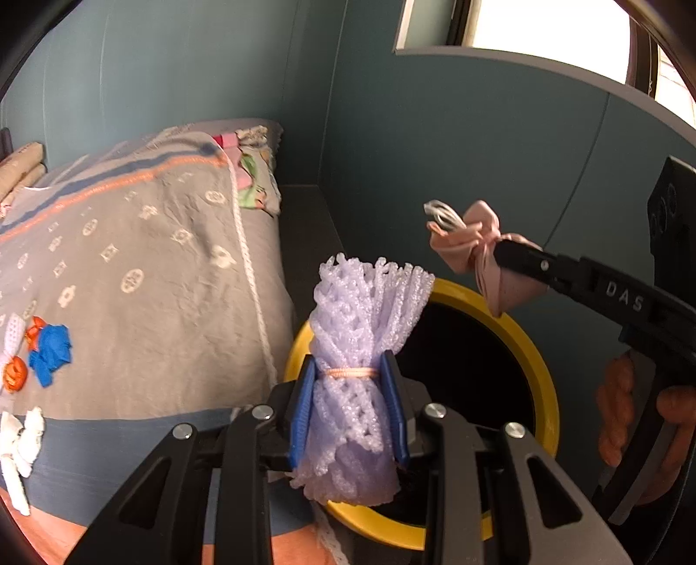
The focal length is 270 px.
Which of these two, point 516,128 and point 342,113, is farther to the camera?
point 342,113

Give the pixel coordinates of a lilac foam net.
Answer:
(360, 370)

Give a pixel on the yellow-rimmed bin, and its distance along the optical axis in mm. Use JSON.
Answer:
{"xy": [537, 360], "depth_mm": 239}

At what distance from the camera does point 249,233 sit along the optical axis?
1.416 ft

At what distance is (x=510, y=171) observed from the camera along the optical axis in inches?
13.07

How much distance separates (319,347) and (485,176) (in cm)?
43.5

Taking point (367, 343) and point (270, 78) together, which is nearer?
point (367, 343)

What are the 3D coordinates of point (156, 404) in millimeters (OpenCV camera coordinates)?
(-193, 110, 201)

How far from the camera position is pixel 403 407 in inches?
3.13

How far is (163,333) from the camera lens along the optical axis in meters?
0.263

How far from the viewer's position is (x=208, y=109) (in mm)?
1099

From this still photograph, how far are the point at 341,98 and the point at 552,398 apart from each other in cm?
144.4

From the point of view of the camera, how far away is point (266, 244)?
0.444 m

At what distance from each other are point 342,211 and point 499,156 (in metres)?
0.933

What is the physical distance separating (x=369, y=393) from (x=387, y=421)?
0.014 m

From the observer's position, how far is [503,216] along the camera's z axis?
36.7 cm

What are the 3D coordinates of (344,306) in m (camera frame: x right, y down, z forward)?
(-0.002, 0.005, 0.123)

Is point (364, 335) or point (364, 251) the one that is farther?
point (364, 251)

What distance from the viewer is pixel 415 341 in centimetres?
32.8
